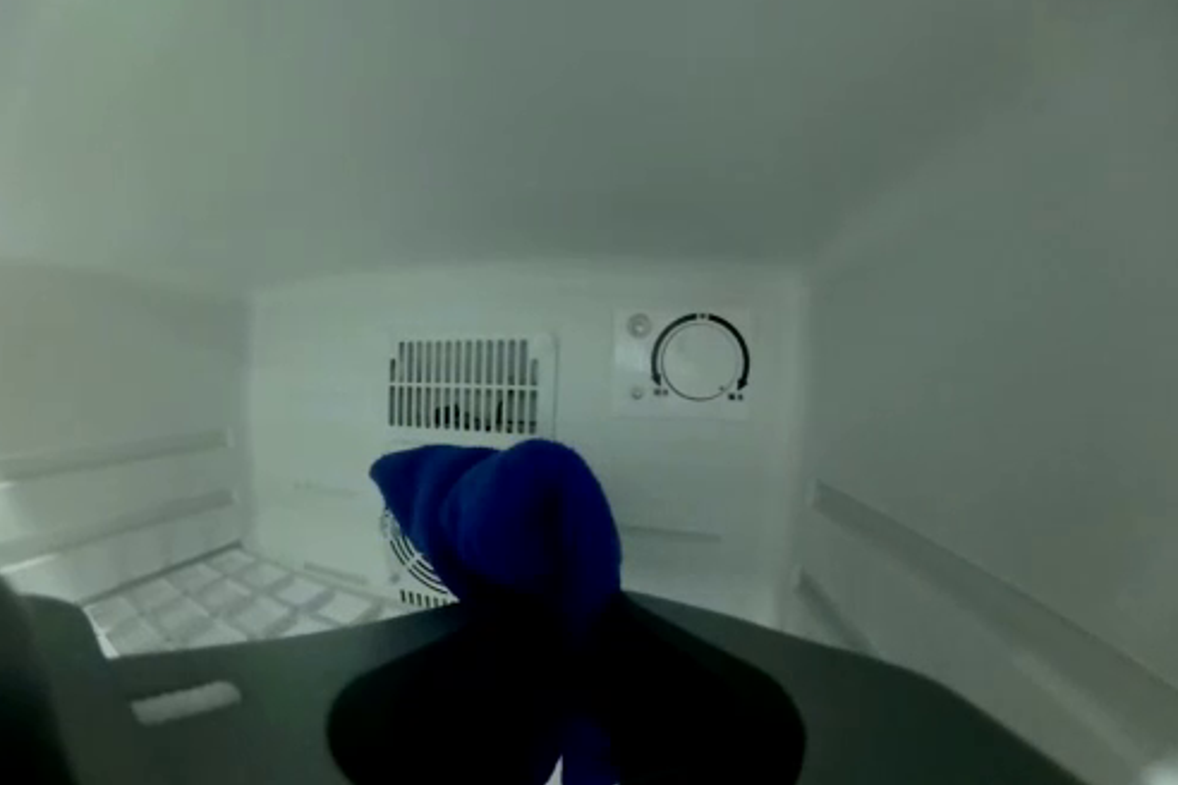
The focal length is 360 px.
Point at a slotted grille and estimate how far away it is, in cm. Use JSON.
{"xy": [484, 384], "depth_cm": 17.8}
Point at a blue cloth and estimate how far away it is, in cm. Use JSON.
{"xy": [520, 520], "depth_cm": 8.9}
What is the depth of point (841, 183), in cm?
7.8
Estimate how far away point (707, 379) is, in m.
0.159
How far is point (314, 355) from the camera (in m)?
0.195
